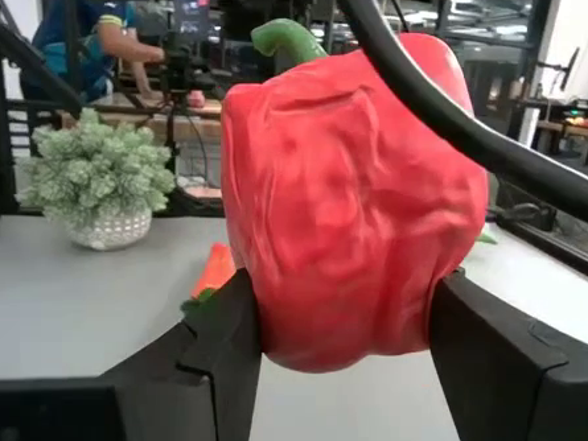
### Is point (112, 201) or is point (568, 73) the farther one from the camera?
point (568, 73)

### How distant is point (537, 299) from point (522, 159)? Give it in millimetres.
470 mm

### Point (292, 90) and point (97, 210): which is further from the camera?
point (97, 210)

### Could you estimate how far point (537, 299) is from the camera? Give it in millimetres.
457 mm

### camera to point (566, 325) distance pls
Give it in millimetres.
407 mm

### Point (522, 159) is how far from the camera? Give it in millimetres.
60 mm

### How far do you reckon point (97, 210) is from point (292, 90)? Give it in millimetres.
416 mm

